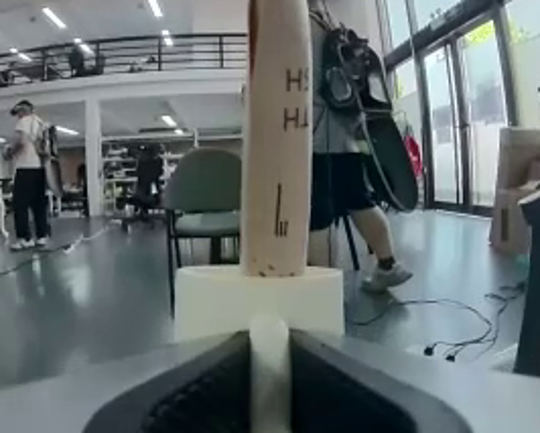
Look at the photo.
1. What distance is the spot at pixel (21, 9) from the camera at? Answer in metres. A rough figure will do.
5.0
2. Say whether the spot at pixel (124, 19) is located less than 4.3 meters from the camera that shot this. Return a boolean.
False
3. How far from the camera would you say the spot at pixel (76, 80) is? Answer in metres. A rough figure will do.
5.2
